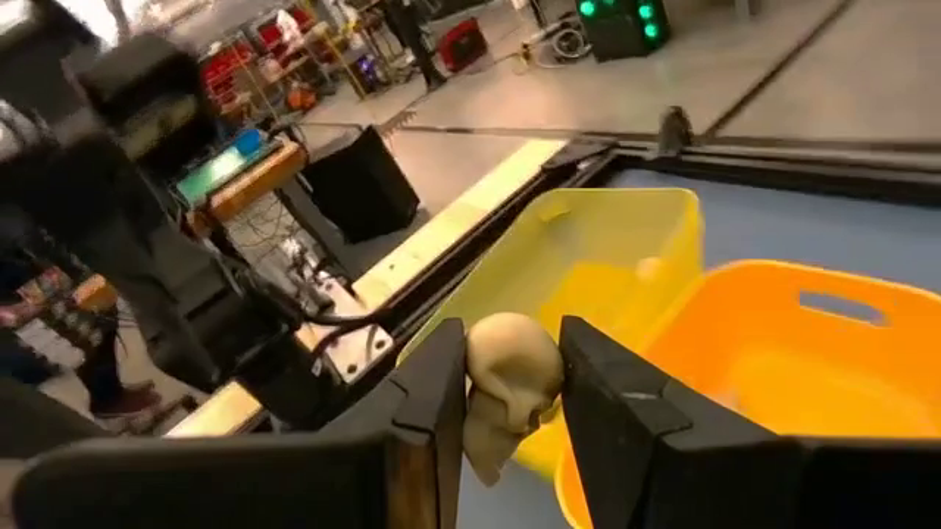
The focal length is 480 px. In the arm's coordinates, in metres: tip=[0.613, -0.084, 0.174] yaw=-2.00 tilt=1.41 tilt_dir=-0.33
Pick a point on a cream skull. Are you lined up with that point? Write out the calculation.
Cream skull: pixel (509, 384)
Going straight down, the gripper lands at: (514, 344)
Error right in the picture ≈ -0.001 m
Error up in the picture ≈ -0.016 m
Picture right, in the arm's axes = (cos(yaw), sin(yaw)) = (cos(-2.00), sin(-2.00)) = (-0.416, -0.909)
Picture up, in the arm's axes = (-sin(yaw), cos(yaw)) = (0.909, -0.416)
Move = error right × picture right + error up × picture up = -0.001 × (-0.416, -0.909) + (-0.016) × (0.909, -0.416) = (-0.014, 0.008) m
New position = tip + move = (0.613, -0.084) + (-0.014, 0.008) = (0.599, -0.076) m
Length of the move = √((-0.014)² + 0.008²) = 0.016 m
Lined up (within 0.02 m)? 0.016 < 0.02, so yes
